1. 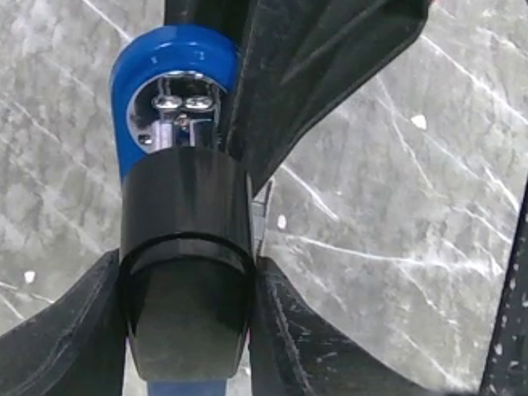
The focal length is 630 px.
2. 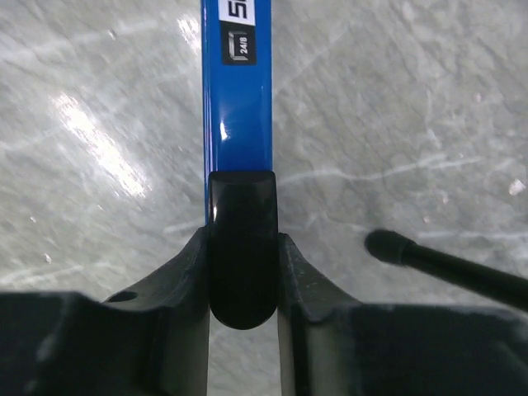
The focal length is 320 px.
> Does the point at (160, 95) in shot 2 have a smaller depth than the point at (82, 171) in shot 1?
Yes.
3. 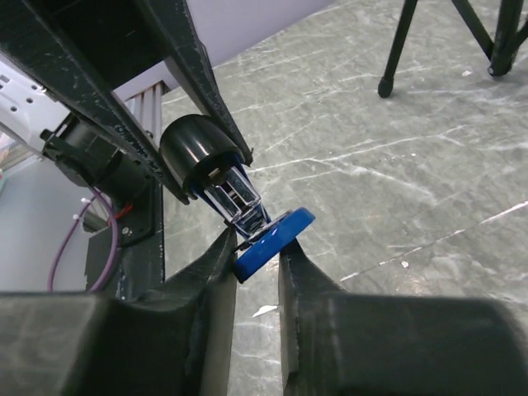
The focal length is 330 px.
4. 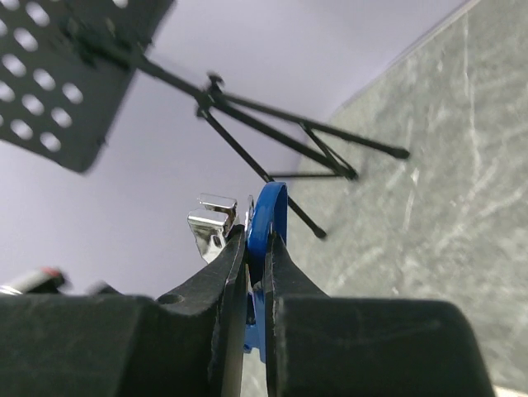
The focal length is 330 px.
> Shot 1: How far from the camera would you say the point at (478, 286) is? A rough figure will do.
37 centimeters.
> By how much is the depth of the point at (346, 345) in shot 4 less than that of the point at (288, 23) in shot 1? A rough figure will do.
11 centimeters.
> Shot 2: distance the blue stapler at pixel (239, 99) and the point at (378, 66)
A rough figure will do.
8 centimeters.
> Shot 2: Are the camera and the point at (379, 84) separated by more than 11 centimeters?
Yes.
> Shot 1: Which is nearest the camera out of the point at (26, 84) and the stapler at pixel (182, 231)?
The stapler at pixel (182, 231).
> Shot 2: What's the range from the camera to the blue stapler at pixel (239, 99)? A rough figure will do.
14 centimeters.
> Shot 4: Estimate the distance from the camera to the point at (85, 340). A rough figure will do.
3 centimeters.
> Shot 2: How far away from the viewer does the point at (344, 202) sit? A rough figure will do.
19 centimeters.
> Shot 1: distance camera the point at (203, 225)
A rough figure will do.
12 centimeters.
